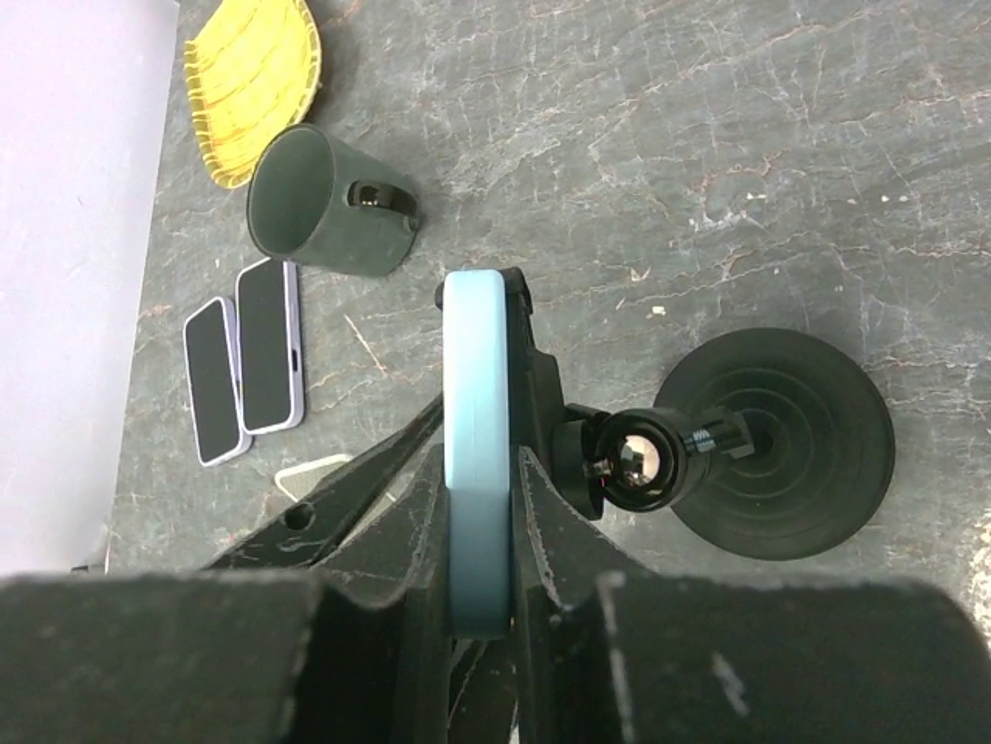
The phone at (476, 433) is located 4 cm from the end effector's fingertips.
